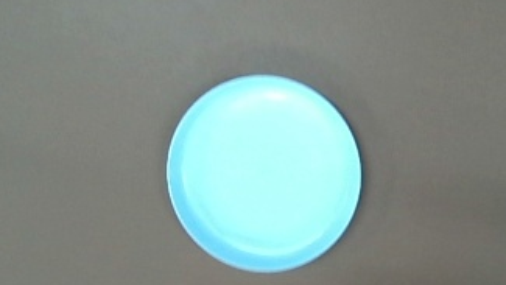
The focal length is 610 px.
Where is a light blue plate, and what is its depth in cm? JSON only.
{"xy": [265, 158], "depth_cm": 58.1}
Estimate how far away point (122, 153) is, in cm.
59.7
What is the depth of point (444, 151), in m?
0.57
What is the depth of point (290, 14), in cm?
55.8
